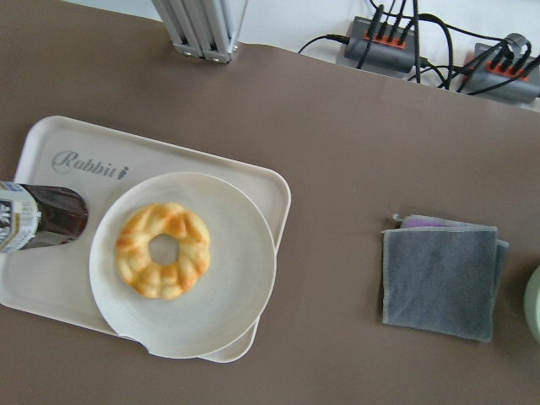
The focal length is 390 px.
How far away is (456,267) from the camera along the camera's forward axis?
17.22 inches

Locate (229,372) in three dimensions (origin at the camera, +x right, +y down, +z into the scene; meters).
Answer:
(-0.046, 0.194, 0.441)

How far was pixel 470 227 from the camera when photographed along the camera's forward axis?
0.438 meters

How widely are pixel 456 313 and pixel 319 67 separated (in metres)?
0.319

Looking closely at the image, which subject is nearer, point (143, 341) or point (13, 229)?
point (13, 229)

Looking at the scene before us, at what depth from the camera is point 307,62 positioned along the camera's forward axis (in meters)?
0.454

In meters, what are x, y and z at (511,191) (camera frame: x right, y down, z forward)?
(0.276, -0.012, 0.447)

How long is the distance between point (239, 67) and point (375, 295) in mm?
305

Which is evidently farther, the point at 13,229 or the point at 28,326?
the point at 28,326

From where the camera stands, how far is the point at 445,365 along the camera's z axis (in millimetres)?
439

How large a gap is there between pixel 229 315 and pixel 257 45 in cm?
30.9

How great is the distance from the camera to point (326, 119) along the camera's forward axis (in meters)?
0.451

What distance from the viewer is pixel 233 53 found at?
451 mm

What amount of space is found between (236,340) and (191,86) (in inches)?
11.44

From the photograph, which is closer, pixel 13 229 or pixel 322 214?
pixel 13 229

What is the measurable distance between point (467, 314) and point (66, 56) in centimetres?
54.8

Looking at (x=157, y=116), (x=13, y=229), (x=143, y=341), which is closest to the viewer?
(x=13, y=229)

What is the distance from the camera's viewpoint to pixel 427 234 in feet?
1.432

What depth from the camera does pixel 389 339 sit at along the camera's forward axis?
0.441 metres

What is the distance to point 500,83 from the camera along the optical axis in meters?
0.483

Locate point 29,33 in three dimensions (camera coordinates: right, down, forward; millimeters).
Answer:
(-285, -198, 458)

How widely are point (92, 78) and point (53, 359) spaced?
12.89 inches

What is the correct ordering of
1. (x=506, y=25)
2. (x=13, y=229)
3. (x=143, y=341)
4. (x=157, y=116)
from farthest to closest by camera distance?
(x=506, y=25) > (x=157, y=116) > (x=143, y=341) > (x=13, y=229)
